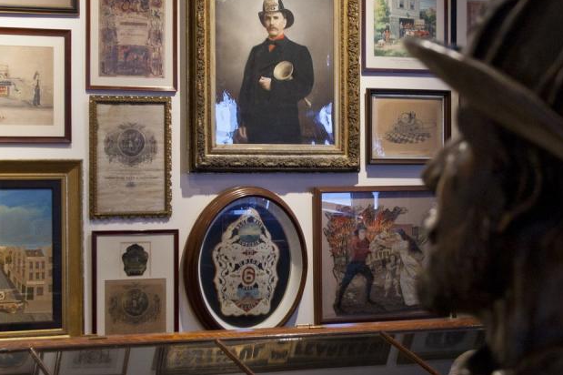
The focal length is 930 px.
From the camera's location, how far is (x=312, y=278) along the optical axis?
15.1 ft

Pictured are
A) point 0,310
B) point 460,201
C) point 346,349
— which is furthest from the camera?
point 0,310

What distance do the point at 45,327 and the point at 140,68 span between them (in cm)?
125

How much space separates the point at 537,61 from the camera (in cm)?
88

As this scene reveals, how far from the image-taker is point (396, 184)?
4.72 metres

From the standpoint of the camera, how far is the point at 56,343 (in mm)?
3094

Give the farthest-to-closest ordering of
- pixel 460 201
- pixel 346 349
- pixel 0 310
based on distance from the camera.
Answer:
pixel 0 310 → pixel 346 349 → pixel 460 201

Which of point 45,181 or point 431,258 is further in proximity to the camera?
point 45,181

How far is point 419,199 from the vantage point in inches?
187

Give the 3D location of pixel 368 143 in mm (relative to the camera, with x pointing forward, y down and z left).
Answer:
(4648, -222, -439)

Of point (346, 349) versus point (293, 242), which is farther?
point (293, 242)

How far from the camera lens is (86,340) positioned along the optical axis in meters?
3.17

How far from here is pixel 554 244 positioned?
89 centimetres

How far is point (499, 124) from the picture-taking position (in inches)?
36.1

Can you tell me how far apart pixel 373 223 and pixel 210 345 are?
5.98ft

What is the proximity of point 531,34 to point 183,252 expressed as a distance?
362cm

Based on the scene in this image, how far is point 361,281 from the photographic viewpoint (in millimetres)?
4672

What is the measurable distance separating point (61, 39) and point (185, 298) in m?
1.33

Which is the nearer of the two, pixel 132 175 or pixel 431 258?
pixel 431 258

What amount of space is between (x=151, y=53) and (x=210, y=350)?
1856 millimetres

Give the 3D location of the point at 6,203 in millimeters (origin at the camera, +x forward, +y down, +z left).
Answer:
(4206, 70, 1222)

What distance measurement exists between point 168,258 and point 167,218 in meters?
0.19

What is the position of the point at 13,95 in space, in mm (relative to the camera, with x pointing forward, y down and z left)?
(4207, -414, 1199)
